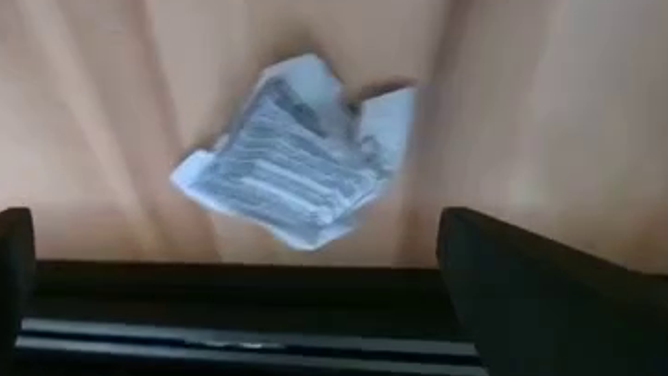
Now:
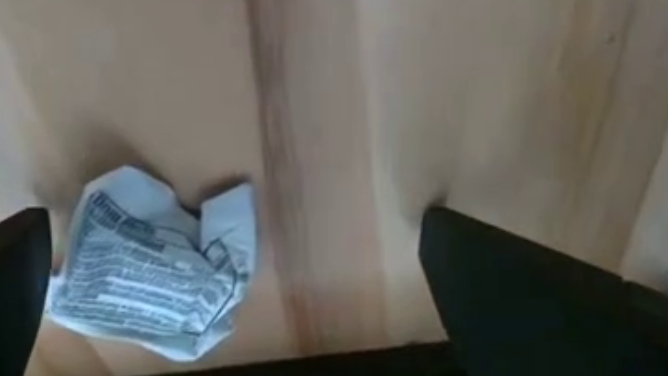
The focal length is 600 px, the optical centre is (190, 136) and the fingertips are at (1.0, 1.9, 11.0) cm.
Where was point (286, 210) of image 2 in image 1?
[438, 119]
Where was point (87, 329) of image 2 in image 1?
[222, 206]
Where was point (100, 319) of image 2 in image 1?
[238, 199]
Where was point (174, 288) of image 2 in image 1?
[316, 178]
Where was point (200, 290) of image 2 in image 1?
[340, 183]
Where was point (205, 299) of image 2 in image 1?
[342, 192]
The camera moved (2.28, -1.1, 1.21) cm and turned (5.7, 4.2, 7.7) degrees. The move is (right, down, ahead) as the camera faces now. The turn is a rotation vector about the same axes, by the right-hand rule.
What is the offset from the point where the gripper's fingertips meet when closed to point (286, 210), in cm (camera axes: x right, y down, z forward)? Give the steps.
Match in image 1: (438, 119)
Lens distortion: small
Without the rotation = (438, 119) rotated by (-5.7, -4.2, -7.7) degrees = (388, 149)
Parallax in x = 388 - 286 = 102 px
Pixels from centre = 388 - 190 = 198 px
Depth = (focal length * move right - pixels from centre * move ahead) / parallax = (600 * 2.28 - 198 * 1.21) / 102 = (1368 - 239.58) / 102 = 1128.42 / 102 = 11.1 cm
Right of the camera = (x - centre x) * depth / focal length = (286 - 190) * 11.1 / 600 = 1.8 cm
Down from the camera = (y - centre y) * depth / focal length = (210 - 136) * 11.1 / 600 = 1.4 cm
Offset = (right, down, depth) - fingertips = (1.8, 1.4, 11.1) - (1.0, 1.9, 11.0) = (0.8, -0.5, 0.1) cm
Is that point where the fingertips would close? yes
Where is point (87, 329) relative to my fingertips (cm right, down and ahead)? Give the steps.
Match in image 1: (222, 206)
Lens distortion: small
Without the rotation = (222, 206) rotated by (-5.7, -4.2, -7.7) degrees = (192, 265)
Parallax in x = 192 - 87 = 105 px
Pixels from centre = 192 - 190 = 2 px
Depth = (focal length * move right - pixels from centre * move ahead) / parallax = (600 * 2.28 - 2 * 1.21) / 105 = (1368 - 2.42) / 105 = 1365.58 / 105 = 13.0 cm
Right of the camera = (x - centre x) * depth / focal length = (87 - 190) * 13.0 / 600 = -2.2 cm
Down from the camera = (y - centre y) * depth / focal length = (329 - 136) * 13.0 / 600 = 4.2 cm
Offset = (right, down, depth) - fingertips = (-2.2, 4.2, 13.0) - (1.0, 1.9, 11.0) = (-3.2, 2.3, 2.0) cm
Is that point where the fingertips would close? no
